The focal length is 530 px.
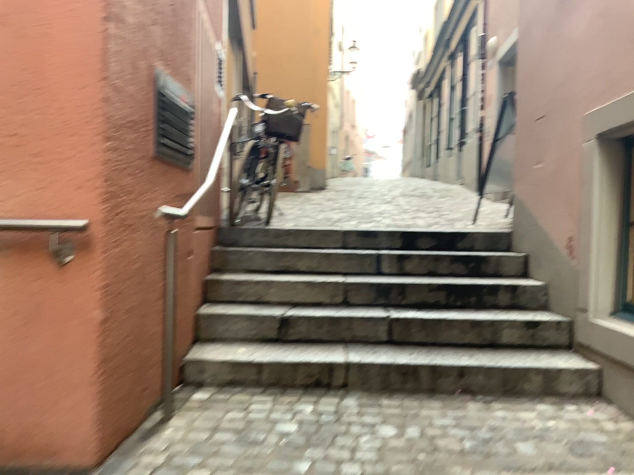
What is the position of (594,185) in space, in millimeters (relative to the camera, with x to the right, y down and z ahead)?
(1468, -271, 2750)

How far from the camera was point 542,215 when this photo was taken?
10.9 ft

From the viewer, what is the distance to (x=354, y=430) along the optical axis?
84.6 inches

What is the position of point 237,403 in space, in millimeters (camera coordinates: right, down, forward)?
(-335, 749, 2393)

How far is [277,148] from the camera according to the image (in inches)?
182

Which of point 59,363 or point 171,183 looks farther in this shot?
point 171,183

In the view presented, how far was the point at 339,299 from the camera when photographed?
3.32 meters

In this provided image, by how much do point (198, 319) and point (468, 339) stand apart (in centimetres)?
157

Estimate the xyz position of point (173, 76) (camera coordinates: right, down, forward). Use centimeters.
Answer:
(-65, -75, 247)

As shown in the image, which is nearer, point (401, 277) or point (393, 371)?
point (393, 371)

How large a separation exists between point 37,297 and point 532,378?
226 centimetres

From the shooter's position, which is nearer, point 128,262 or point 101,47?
point 101,47

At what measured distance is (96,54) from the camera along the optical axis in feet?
5.87

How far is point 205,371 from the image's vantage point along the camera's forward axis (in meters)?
2.69

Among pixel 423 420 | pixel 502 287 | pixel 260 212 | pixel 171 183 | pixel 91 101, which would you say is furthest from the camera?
pixel 260 212

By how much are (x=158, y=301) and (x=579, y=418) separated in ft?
6.26

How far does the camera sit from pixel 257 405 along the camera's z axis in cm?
237

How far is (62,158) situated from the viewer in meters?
1.78

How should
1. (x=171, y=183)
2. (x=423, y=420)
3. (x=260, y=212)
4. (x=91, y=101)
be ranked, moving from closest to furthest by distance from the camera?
(x=91, y=101), (x=423, y=420), (x=171, y=183), (x=260, y=212)

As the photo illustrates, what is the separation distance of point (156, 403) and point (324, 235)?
1.97 metres

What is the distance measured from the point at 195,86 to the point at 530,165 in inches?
87.9

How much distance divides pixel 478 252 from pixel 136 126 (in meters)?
2.64

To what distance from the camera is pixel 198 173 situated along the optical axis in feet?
10.3
